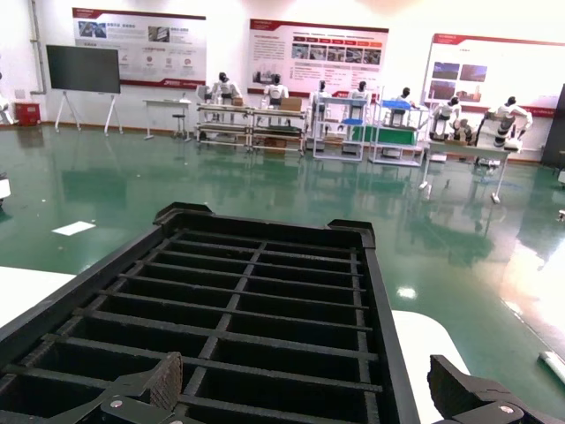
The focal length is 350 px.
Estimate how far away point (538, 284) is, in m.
2.460
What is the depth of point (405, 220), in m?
3.487
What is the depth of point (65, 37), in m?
6.232
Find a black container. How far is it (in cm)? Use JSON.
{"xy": [264, 308], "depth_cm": 39.5}
